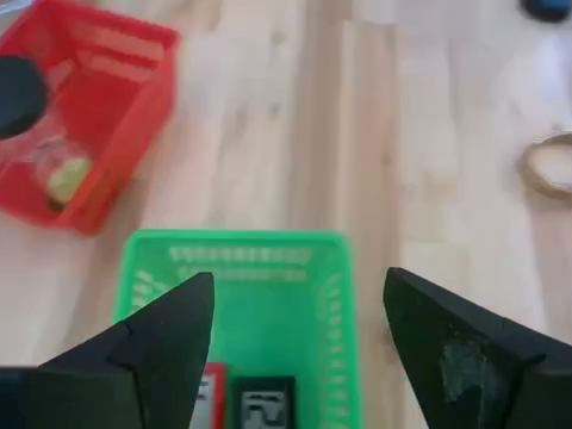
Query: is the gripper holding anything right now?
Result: no, nothing
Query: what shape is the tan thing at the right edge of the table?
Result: a round ring
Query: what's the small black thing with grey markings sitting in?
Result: it's in the green basket, next to a red and white item.
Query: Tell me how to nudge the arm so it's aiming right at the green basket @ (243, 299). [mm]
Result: left: 26 mm, down: 73 mm
